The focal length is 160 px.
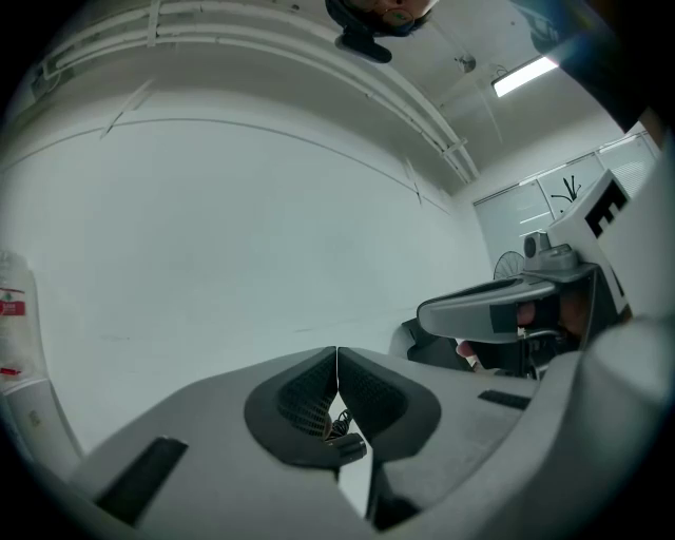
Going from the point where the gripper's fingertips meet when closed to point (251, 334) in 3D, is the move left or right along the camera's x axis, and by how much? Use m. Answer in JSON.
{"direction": "left", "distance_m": 0.323}

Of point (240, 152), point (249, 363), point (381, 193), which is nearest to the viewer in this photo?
point (249, 363)

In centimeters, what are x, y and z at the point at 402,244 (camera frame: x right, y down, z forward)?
(47.5, -18.2, 110.9)

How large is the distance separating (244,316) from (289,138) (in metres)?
1.053

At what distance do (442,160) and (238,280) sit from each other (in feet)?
9.721

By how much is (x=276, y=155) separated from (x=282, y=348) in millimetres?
972

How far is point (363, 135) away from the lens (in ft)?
4.327

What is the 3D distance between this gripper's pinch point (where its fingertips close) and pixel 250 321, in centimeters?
54.9

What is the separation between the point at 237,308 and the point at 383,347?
2.421 ft

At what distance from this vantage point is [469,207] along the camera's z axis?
6.750ft

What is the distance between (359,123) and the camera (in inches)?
53.38

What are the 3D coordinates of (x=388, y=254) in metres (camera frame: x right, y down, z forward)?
(0.330, -0.093, 0.997)

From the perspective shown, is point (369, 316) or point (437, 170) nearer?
point (369, 316)

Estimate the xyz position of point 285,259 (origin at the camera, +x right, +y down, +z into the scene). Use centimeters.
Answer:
(-22.0, -3.8, 65.2)

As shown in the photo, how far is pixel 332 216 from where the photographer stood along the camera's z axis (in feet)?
2.753

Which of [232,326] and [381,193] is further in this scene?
[381,193]

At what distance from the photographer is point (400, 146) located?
1.738 meters

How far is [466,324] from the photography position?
0.239ft

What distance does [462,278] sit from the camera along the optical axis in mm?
1656

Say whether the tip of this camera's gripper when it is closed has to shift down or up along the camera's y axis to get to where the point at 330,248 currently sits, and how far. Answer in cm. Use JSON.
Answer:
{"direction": "up", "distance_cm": 15.6}

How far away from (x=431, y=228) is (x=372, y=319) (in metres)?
1.241

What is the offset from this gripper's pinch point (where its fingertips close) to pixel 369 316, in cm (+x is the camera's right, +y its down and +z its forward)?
(16.1, 19.9, 69.6)

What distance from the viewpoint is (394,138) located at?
1639 mm

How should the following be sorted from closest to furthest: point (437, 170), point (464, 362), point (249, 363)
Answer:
point (249, 363) < point (464, 362) < point (437, 170)

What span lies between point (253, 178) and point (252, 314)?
0.623 metres

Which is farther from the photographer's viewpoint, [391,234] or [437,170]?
[437,170]

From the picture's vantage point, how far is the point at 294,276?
2.155 feet
